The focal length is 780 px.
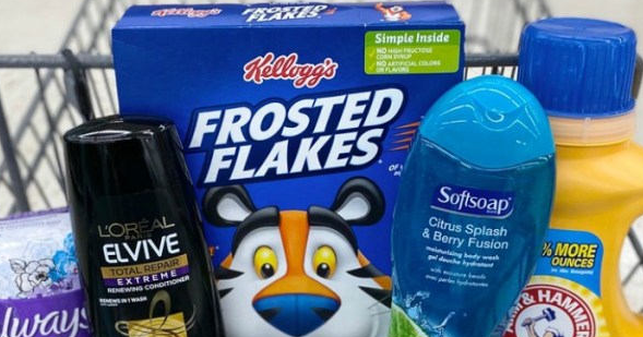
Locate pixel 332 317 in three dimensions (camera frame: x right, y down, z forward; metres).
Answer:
(0.01, 0.10, 0.53)

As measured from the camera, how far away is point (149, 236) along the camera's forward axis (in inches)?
17.3

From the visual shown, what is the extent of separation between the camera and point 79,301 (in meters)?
0.49

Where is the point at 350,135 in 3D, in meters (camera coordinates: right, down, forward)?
(0.02, -0.02, 0.47)

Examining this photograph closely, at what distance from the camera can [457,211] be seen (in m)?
0.42

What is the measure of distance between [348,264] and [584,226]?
15cm

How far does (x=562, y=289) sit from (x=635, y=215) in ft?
0.20

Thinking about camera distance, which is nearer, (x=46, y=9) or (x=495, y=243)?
(x=495, y=243)

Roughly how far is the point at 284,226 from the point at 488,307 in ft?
0.46

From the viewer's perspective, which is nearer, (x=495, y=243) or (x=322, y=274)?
(x=495, y=243)

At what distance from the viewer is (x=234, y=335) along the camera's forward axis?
1.73ft

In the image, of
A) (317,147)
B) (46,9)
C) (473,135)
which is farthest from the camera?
(46,9)

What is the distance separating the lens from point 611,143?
17.3 inches

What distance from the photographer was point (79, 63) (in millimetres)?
495

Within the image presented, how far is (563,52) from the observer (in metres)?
0.42

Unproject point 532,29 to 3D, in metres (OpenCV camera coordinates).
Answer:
(0.12, -0.08, 0.44)

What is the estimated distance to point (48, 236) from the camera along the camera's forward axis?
0.48 metres

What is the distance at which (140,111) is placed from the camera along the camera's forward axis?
1.52 feet

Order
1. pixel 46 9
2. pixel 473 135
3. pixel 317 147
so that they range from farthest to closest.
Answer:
pixel 46 9
pixel 317 147
pixel 473 135

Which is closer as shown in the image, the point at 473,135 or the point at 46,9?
the point at 473,135

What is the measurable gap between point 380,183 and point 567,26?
0.14m

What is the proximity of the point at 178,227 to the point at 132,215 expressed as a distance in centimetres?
3

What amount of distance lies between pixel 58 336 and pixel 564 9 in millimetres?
1415
